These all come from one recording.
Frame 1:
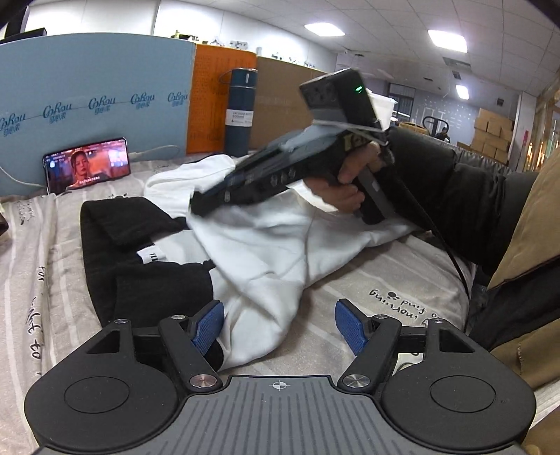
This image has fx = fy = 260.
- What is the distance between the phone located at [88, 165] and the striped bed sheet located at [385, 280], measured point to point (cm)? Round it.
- Approx. 45 cm
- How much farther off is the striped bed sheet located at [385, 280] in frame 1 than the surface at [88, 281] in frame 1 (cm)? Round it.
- Approx. 6 cm
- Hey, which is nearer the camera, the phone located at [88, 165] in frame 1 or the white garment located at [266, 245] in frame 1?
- The white garment
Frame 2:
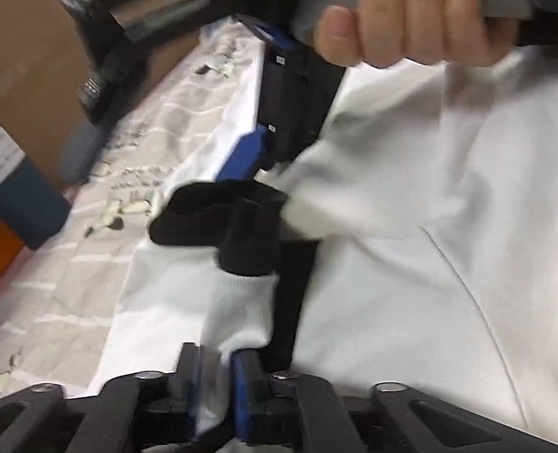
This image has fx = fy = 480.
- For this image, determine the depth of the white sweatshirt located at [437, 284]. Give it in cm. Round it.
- Approx. 14 cm
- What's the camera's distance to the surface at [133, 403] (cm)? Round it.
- Approx. 9 cm
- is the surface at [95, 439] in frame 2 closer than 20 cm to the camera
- Yes
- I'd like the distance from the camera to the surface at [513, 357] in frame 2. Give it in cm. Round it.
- Approx. 11 cm
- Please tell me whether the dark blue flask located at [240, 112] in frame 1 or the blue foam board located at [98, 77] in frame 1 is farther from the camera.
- The dark blue flask
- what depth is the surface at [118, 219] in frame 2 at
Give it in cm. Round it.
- Approx. 30 cm
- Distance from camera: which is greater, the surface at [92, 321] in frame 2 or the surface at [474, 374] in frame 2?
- The surface at [92, 321] in frame 2
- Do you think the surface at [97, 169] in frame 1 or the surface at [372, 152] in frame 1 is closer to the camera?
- The surface at [372, 152] in frame 1
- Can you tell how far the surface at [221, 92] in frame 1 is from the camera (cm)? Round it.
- Approx. 56 cm
